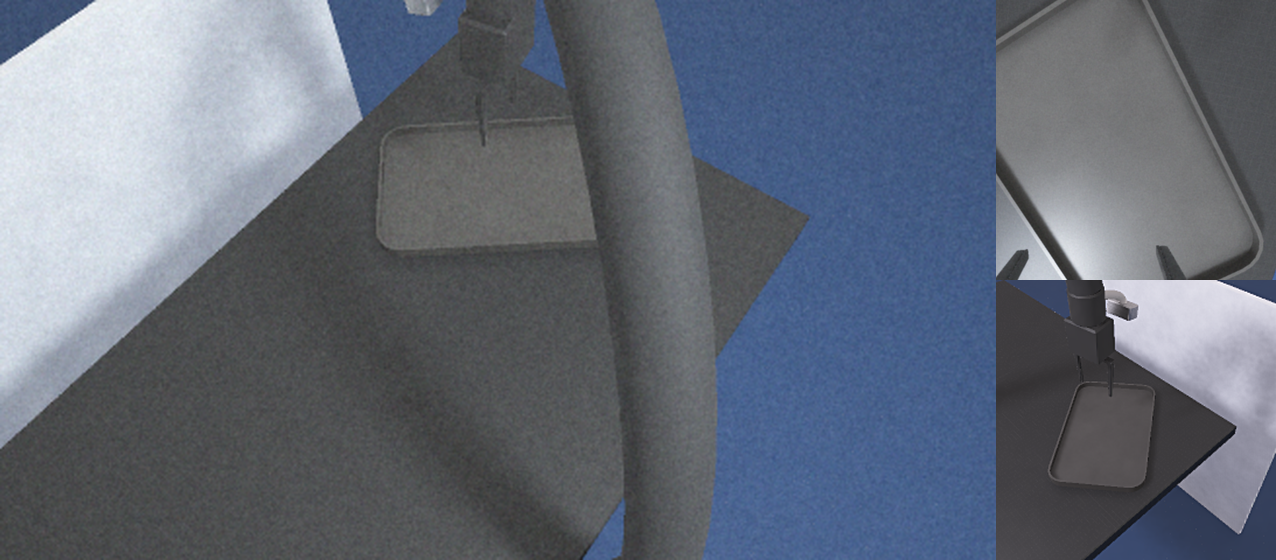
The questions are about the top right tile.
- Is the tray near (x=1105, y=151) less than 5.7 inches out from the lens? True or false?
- False.
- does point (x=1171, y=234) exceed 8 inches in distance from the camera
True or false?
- True.
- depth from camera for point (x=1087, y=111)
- Roughly 9.3 inches.
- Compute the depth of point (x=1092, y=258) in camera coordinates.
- The depth is 10.0 inches.
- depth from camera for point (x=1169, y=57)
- 9.0 inches from the camera.
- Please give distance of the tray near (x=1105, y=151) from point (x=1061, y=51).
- I get 3.7 inches.
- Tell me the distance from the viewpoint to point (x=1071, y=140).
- Around 9.4 inches.
